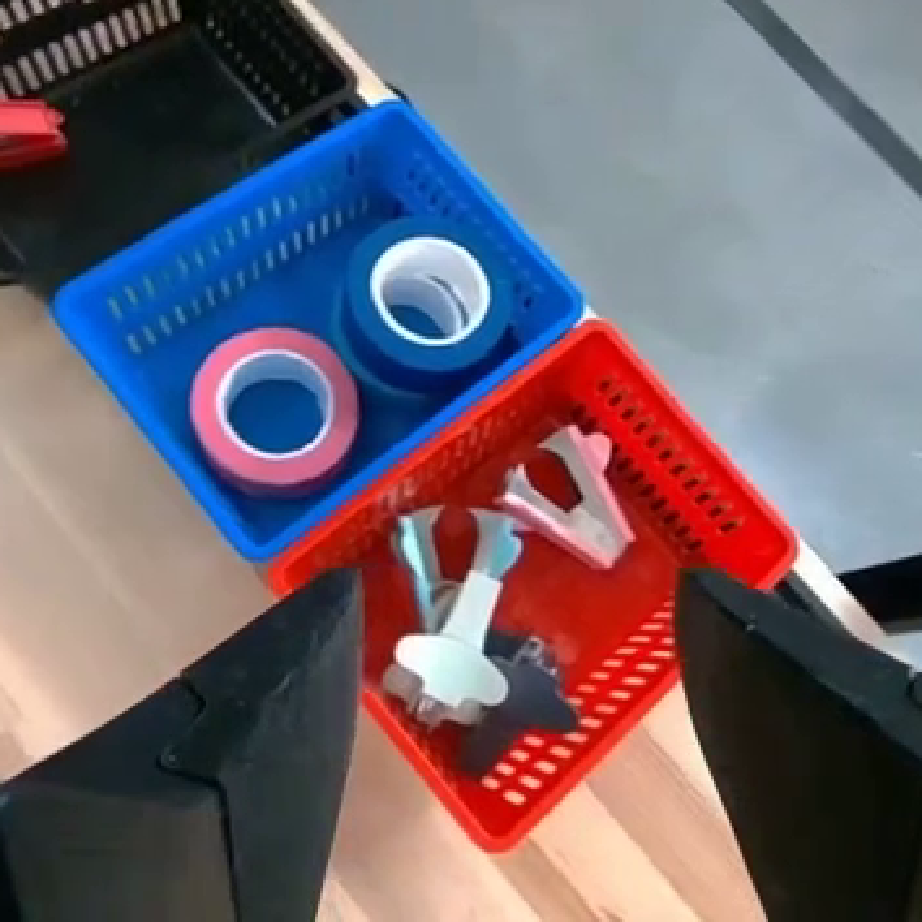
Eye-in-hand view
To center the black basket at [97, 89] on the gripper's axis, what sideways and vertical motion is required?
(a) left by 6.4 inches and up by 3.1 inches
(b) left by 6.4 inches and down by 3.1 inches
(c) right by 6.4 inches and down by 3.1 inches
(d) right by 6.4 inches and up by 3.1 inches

(a)

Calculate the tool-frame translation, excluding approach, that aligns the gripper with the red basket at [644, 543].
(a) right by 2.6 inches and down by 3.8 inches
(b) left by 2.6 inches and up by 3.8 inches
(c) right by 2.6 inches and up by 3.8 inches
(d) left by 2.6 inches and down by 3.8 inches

(a)

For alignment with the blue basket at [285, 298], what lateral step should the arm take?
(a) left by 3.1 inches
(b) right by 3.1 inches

(a)

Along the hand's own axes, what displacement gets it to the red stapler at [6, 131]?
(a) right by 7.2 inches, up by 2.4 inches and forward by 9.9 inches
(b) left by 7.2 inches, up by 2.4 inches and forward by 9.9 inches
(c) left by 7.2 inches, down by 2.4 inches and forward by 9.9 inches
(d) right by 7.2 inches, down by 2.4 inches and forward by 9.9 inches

(b)

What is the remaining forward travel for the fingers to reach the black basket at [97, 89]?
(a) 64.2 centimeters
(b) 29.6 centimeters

(b)

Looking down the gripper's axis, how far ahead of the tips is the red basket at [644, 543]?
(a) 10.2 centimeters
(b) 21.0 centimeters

(b)

